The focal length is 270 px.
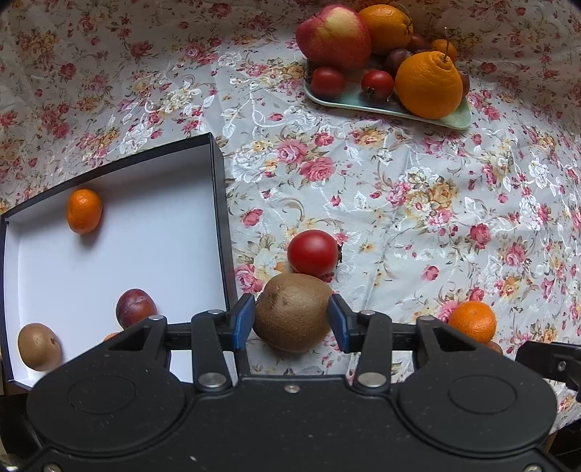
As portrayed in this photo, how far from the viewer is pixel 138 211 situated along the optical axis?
0.218 metres

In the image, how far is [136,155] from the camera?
0.619 ft

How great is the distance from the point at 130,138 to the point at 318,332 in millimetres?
273

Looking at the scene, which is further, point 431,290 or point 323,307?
point 431,290

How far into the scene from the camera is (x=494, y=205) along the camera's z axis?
0.687ft

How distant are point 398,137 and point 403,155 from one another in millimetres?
22

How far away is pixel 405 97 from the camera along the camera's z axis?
213 millimetres

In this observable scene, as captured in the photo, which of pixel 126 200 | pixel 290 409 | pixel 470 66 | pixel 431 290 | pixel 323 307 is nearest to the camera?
pixel 290 409

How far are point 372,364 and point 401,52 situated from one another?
296 mm

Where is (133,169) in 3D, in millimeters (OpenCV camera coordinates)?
(-139, -59, 202)

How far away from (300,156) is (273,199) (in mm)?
46

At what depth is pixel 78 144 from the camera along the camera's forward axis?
0.847 ft

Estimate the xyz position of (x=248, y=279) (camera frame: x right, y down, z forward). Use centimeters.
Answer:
(-3.4, 3.2, 20.3)

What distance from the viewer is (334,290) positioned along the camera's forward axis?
0.651ft

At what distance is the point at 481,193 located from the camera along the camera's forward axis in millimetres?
214

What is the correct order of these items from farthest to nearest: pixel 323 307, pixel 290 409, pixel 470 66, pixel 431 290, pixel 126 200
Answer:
1. pixel 470 66
2. pixel 126 200
3. pixel 431 290
4. pixel 323 307
5. pixel 290 409

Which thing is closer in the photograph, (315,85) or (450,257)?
(450,257)

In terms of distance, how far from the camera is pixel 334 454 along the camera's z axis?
1.51 inches

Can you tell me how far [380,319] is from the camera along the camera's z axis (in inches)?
3.84

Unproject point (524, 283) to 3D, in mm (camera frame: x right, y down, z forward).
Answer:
(223, 45, 188)

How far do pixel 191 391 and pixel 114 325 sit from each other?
196 mm

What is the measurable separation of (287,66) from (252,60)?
0.045m

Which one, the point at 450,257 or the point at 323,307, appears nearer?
the point at 323,307
